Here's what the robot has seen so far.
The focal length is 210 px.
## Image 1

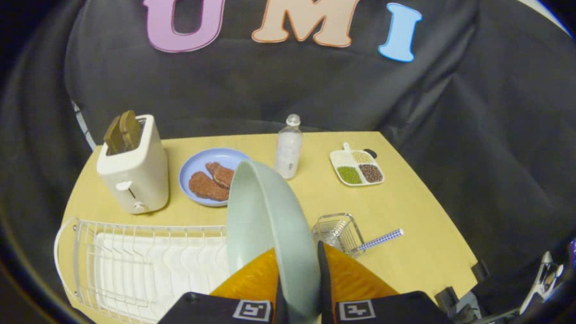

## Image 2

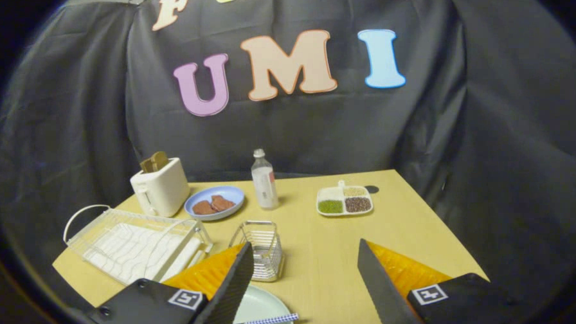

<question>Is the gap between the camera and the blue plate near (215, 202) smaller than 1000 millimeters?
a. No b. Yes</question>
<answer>b</answer>
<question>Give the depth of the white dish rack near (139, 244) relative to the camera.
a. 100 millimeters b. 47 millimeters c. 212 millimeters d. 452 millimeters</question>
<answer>d</answer>
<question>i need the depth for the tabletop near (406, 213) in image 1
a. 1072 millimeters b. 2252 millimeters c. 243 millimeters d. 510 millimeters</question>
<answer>d</answer>
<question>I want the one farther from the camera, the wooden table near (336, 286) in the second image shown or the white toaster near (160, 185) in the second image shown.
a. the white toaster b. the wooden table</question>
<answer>a</answer>
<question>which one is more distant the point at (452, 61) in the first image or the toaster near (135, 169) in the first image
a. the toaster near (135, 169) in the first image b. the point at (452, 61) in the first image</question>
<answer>b</answer>
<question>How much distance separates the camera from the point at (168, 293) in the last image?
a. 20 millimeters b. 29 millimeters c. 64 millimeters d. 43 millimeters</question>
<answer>c</answer>
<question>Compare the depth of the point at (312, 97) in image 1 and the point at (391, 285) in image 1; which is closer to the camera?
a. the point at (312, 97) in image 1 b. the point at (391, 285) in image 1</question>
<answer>b</answer>
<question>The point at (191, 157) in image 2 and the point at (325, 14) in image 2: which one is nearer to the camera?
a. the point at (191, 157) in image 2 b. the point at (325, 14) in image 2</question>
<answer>b</answer>
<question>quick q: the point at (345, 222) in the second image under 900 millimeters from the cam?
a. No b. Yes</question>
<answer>b</answer>
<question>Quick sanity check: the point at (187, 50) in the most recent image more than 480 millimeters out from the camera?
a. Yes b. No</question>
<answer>a</answer>
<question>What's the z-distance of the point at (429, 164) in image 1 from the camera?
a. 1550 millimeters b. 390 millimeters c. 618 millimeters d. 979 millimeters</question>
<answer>d</answer>
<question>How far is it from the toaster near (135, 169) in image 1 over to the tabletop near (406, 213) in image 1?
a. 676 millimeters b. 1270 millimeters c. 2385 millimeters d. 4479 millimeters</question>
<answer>a</answer>
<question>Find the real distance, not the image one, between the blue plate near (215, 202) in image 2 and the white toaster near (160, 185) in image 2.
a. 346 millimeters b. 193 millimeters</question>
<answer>b</answer>
